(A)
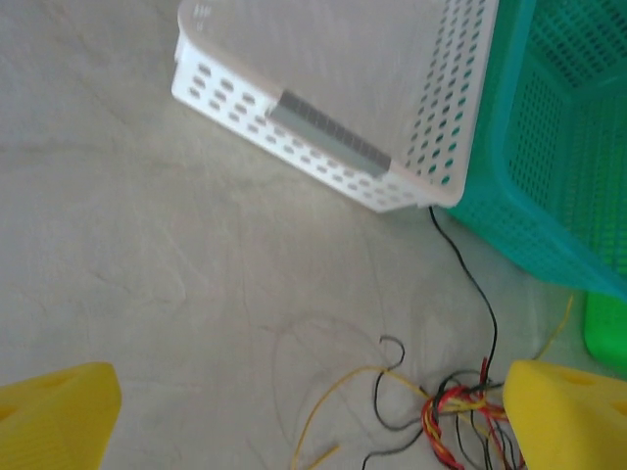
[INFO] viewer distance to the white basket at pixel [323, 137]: 22.6 centimetres.
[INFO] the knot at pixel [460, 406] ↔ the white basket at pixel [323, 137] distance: 25.0 centimetres.
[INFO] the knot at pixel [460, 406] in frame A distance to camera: 31.7 centimetres.
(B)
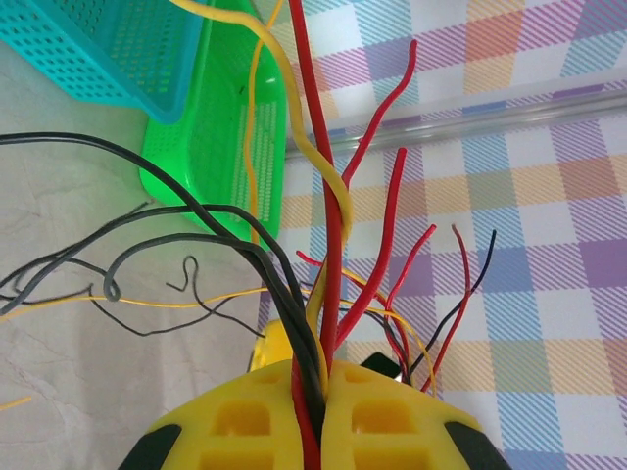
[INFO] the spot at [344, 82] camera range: 77.8 centimetres.
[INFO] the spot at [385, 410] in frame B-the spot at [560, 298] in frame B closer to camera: The spot at [385, 410] in frame B.
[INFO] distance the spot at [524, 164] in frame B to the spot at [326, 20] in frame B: 49.6 centimetres.
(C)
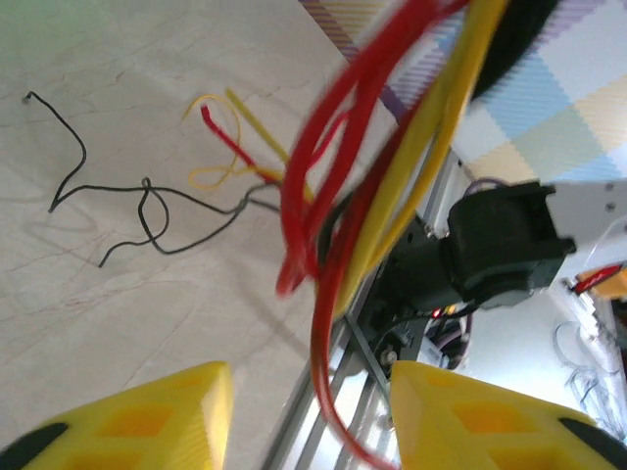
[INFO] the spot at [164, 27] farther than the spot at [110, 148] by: 7.1 centimetres.
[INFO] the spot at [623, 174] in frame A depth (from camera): 42.7 centimetres.
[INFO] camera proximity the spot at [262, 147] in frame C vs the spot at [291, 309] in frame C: The spot at [291, 309] in frame C.
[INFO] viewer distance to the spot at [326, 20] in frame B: 64.8 centimetres.
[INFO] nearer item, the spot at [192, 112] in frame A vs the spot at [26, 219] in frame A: The spot at [26, 219] in frame A.
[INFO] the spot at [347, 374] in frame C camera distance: 30.7 centimetres.
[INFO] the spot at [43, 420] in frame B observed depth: 33.7 centimetres.
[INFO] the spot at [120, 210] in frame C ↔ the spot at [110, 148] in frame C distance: 4.5 centimetres.
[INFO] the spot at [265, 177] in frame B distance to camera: 66.7 centimetres.
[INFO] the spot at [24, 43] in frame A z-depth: 22.8 centimetres.
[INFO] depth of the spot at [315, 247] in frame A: 30.2 centimetres.
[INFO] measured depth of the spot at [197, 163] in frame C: 29.4 centimetres.
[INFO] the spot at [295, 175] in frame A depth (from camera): 30.3 centimetres.
